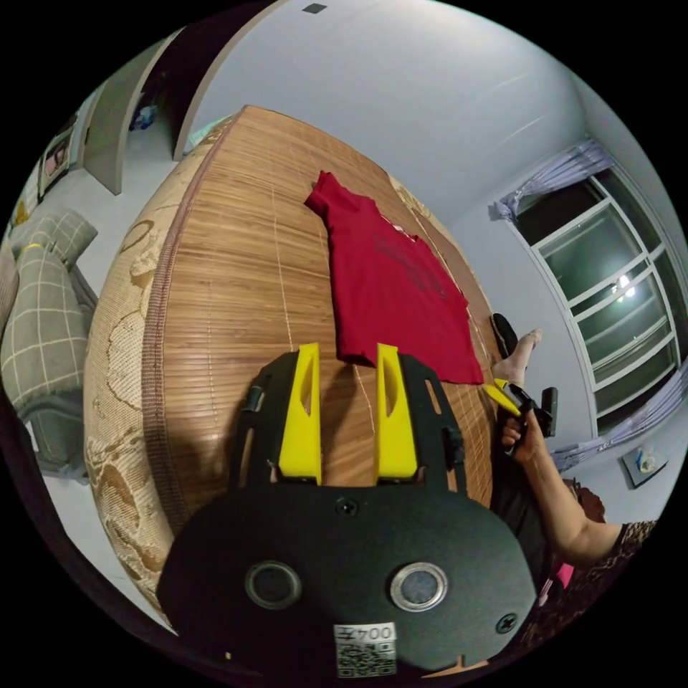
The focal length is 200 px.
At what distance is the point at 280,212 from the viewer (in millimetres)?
240

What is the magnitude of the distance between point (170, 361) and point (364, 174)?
92.3 centimetres

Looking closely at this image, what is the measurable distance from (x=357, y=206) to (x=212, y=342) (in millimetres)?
393

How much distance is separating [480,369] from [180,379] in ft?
2.098

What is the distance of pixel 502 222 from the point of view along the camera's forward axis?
5.488 ft

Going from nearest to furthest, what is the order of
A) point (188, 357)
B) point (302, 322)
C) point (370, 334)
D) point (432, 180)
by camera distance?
point (188, 357) → point (302, 322) → point (370, 334) → point (432, 180)

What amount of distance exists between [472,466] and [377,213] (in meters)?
0.619

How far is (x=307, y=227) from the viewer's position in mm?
265

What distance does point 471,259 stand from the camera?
201.1 centimetres

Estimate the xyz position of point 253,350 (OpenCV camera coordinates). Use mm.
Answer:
(-77, 0, 156)

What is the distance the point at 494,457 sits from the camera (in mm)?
426

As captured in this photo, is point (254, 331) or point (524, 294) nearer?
point (254, 331)

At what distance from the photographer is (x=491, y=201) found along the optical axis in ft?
5.550

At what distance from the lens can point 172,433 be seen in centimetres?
9.5

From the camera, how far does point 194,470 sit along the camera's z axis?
9.5 cm

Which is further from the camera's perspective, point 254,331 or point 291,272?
point 291,272

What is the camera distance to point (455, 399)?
0.359 metres

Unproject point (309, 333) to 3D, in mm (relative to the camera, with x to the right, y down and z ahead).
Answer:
(-37, -17, 200)

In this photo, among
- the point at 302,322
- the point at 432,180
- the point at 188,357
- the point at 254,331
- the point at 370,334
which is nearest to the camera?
the point at 188,357

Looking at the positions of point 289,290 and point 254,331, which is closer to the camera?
point 254,331

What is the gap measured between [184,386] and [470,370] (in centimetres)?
53.2

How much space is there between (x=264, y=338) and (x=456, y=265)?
1086mm

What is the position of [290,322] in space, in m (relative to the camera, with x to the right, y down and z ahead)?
(-0.054, -0.027, 0.191)
